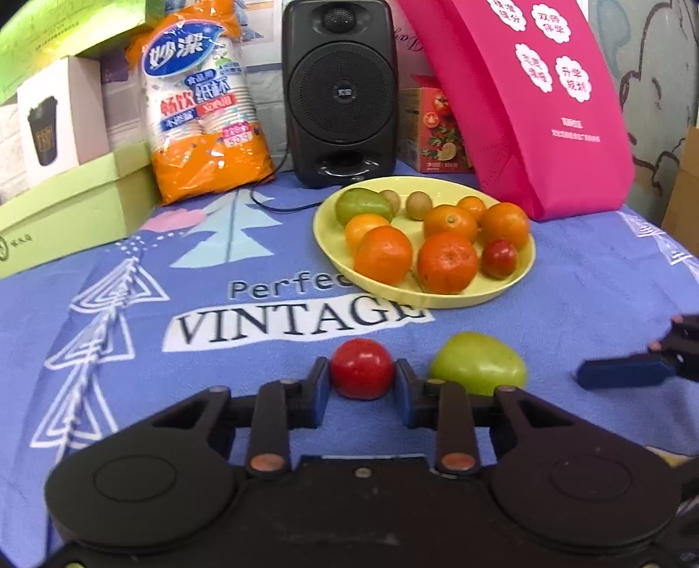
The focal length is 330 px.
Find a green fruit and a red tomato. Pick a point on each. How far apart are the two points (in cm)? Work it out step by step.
Green fruit: pixel (479, 369), depth ≈ 13.2 cm
Red tomato: pixel (361, 374), depth ≈ 13.5 cm
Difference in the image plane ≈ 5.1 cm
Depth difference = 13.5 - 13.2 = 0.3 cm
Straight-line distance = √(difference in the image plane² + depth difference²) = √(5.1² + 0.3²) = 5.1 cm
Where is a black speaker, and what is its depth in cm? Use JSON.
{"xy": [340, 92], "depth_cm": 29.5}
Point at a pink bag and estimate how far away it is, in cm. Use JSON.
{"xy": [538, 101], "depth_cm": 28.1}
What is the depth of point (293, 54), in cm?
26.7
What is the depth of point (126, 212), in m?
0.267
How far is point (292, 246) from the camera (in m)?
0.264
